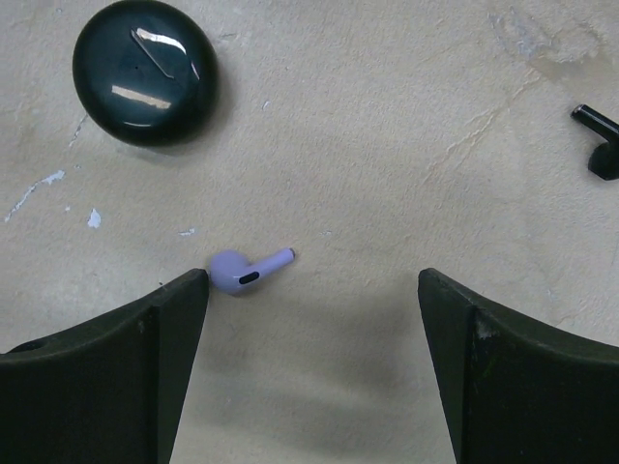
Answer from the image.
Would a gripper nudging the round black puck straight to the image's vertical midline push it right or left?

right

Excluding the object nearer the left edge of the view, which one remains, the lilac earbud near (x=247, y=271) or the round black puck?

the lilac earbud

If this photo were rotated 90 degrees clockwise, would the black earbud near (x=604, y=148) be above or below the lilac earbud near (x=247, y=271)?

below

